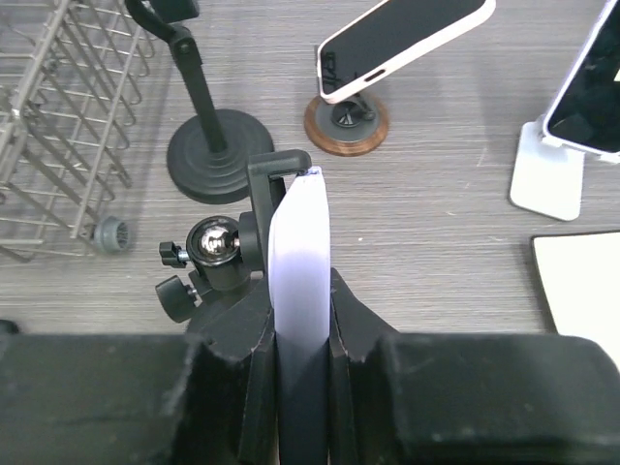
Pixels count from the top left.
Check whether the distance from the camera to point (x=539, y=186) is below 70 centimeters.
yes
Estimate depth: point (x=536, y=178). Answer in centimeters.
38.2 centimeters
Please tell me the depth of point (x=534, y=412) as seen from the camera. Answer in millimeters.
30 millimeters
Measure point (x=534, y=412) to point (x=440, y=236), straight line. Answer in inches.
13.8 inches
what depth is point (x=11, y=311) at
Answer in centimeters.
33.2 centimeters
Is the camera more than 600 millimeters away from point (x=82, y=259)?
no
